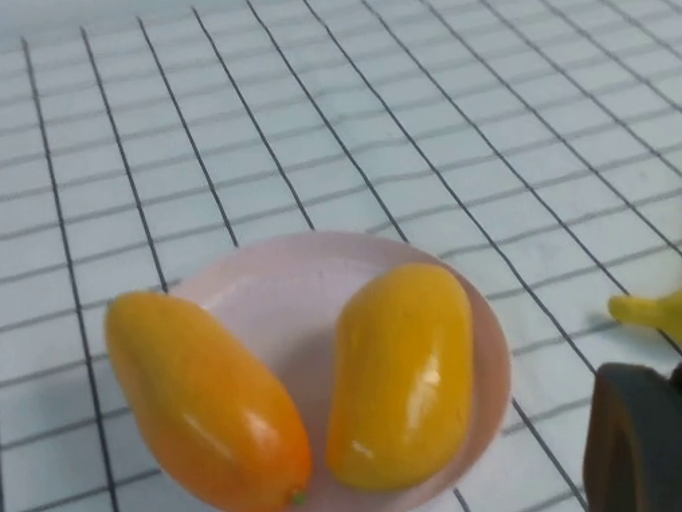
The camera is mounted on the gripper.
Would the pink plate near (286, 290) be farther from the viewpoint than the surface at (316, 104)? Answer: no
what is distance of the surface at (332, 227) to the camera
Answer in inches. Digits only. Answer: 18.8
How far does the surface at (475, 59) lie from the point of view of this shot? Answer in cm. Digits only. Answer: 59.9
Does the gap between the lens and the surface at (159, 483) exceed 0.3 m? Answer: yes
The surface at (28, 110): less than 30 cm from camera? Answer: no
